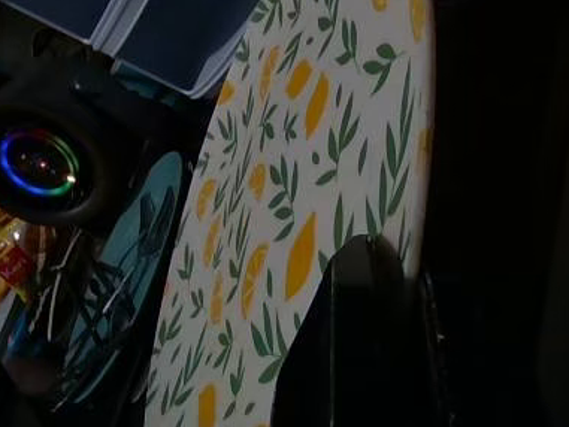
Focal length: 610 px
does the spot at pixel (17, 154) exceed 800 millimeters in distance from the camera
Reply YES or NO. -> NO.
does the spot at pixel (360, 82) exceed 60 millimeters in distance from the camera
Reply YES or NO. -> YES.
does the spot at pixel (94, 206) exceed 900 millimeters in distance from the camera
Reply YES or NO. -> NO.
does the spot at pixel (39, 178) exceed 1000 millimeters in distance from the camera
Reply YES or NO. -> NO.
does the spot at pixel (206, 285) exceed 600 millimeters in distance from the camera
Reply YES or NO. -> NO.
